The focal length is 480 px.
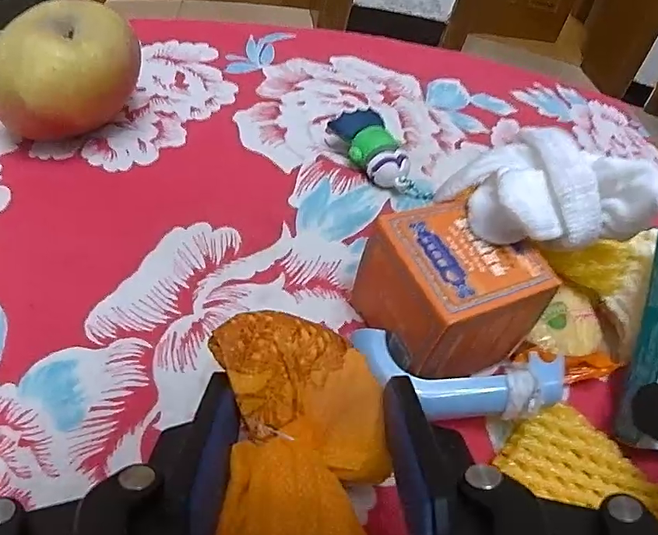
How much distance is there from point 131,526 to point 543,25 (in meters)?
2.450

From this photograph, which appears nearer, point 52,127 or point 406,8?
point 52,127

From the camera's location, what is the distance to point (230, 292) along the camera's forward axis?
0.172 meters

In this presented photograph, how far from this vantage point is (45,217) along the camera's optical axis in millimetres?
174

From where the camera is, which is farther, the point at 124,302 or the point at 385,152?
the point at 385,152

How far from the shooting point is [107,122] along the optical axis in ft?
0.671

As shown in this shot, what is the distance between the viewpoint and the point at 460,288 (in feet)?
0.437

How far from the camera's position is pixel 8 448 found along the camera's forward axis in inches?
4.62

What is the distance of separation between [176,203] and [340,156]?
85 millimetres

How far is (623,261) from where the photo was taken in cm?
16.8

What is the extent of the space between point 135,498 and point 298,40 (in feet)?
1.007

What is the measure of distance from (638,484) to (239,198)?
0.658 feet

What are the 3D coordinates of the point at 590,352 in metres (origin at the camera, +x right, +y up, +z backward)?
(0.102, -0.033, -0.164)

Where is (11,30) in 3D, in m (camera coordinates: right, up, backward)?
(-0.140, 0.105, -0.159)

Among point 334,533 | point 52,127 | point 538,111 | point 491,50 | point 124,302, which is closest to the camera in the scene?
point 334,533

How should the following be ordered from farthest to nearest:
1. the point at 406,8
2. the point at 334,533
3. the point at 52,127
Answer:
the point at 406,8 > the point at 52,127 > the point at 334,533

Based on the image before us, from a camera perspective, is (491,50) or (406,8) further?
(491,50)

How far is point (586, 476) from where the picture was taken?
0.139 m

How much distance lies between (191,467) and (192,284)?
0.328 feet

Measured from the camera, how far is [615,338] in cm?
18.8

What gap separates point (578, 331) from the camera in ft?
0.549

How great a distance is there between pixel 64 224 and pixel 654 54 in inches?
91.99

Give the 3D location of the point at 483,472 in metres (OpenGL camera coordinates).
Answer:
(0.028, -0.036, -0.077)
